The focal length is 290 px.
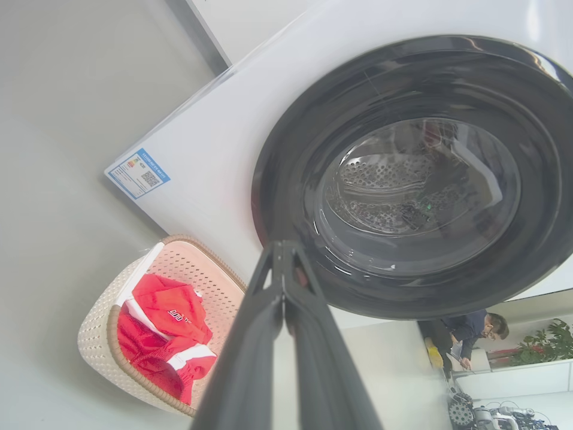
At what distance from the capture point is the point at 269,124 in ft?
1.353

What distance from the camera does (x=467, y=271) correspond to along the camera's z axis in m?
0.465

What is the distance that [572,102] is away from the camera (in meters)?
0.296

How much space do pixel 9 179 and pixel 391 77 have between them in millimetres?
558

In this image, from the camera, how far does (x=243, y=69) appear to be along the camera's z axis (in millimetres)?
379

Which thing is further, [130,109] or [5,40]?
[130,109]

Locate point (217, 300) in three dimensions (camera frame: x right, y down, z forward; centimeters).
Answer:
(-14.4, 18.2, 61.2)

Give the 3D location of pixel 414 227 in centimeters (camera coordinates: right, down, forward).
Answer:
(22.5, 2.3, 51.0)

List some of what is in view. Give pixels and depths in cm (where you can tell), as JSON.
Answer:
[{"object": "person", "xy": [473, 335]}, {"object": "basket", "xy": [102, 335], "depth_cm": 35.5}]

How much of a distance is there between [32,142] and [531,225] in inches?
31.02

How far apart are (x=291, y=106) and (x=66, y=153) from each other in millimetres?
433

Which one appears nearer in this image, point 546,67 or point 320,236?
point 546,67

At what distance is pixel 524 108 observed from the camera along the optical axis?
0.318 metres

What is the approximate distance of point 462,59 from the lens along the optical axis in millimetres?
306

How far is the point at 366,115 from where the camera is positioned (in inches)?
14.44

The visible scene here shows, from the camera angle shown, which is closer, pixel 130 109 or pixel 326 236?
pixel 326 236

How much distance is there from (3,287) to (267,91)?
0.448m

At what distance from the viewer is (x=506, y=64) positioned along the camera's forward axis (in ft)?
0.973
